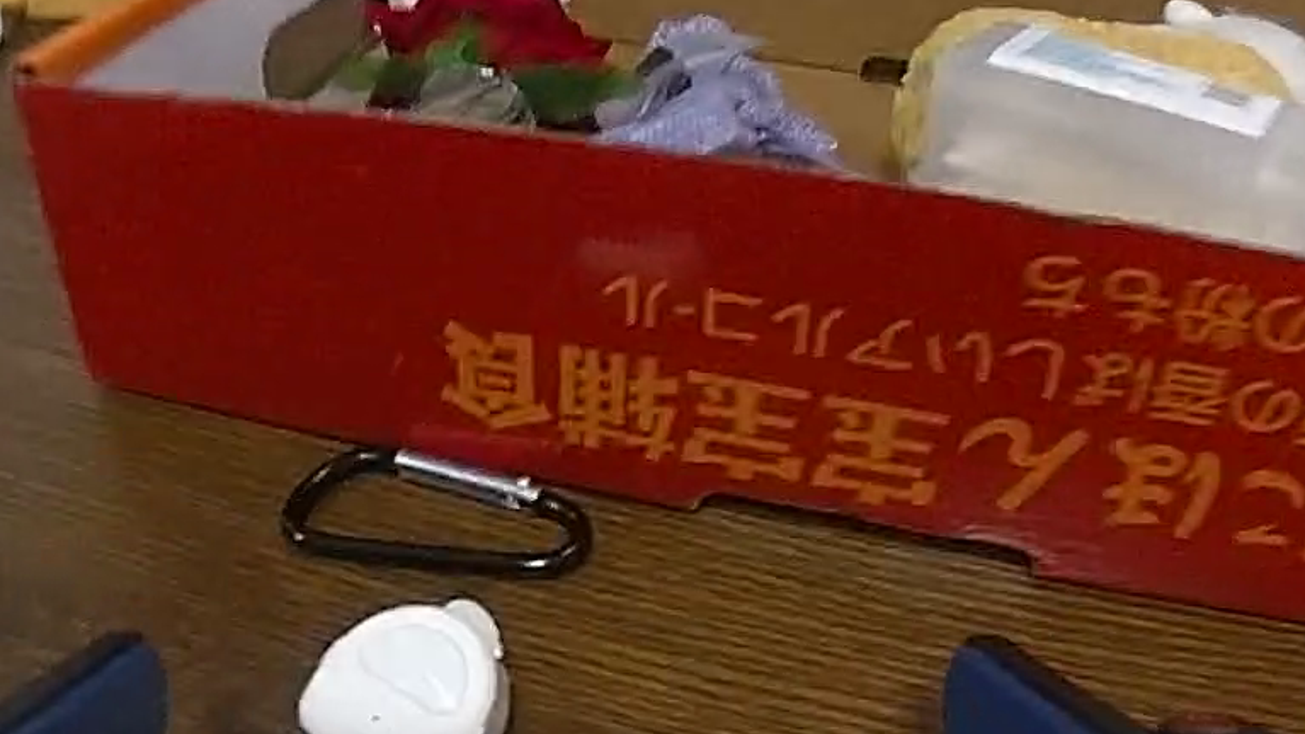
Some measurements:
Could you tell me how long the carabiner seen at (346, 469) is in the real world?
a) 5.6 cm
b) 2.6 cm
a
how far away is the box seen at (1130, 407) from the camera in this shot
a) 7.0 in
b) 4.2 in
a
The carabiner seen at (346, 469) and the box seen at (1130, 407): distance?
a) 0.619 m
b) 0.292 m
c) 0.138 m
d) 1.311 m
c
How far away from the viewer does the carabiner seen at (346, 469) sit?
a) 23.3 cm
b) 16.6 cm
a
